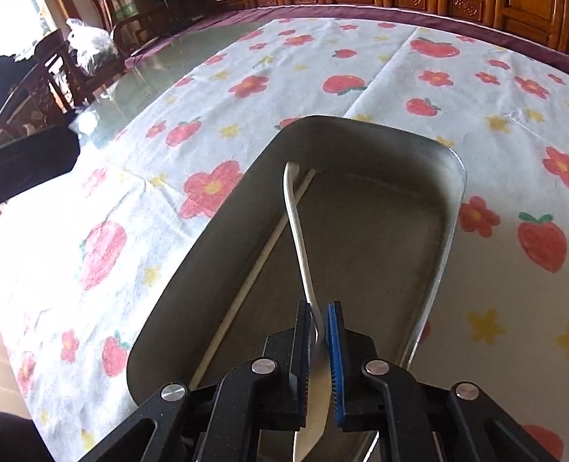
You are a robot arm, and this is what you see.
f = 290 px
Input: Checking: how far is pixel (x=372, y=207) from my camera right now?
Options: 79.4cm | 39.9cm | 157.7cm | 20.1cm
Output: 20.1cm
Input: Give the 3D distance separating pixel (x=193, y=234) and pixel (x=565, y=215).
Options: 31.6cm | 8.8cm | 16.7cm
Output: 31.6cm
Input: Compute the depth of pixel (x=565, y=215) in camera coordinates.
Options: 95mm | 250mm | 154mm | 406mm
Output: 154mm
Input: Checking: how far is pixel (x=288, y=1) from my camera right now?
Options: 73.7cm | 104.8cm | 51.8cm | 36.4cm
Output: 104.8cm
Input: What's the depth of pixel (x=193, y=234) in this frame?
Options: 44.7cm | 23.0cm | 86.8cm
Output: 23.0cm
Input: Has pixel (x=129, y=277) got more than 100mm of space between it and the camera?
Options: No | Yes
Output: Yes
